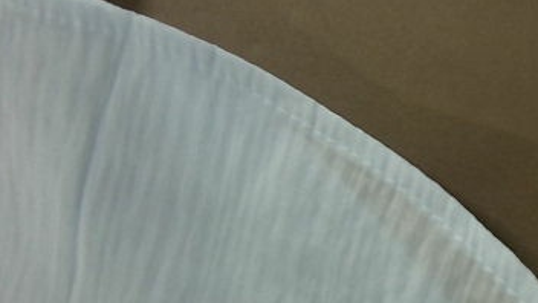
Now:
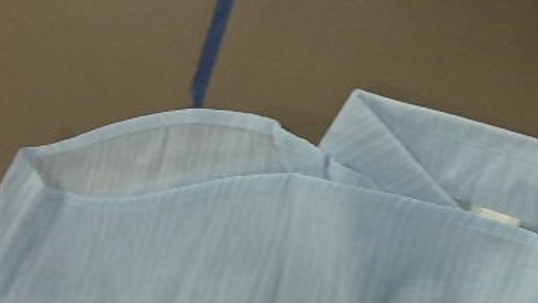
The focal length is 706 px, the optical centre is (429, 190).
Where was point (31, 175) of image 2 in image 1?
out of view
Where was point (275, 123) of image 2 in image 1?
out of view
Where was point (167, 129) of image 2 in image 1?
out of view
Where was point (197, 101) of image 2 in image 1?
out of view
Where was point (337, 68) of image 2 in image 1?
out of view
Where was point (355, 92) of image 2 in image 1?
out of view
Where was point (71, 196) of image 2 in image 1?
out of view
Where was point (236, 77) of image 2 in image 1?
out of view
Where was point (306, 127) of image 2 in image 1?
out of view
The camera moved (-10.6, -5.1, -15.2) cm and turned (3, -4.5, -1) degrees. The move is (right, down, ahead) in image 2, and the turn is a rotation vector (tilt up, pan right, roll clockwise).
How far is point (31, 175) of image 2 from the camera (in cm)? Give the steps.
In image 1: out of view, so can't triangulate
Depth ≈ 41.4 cm
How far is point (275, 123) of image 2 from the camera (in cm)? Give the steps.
In image 1: out of view, so can't triangulate
Depth ≈ 38.1 cm
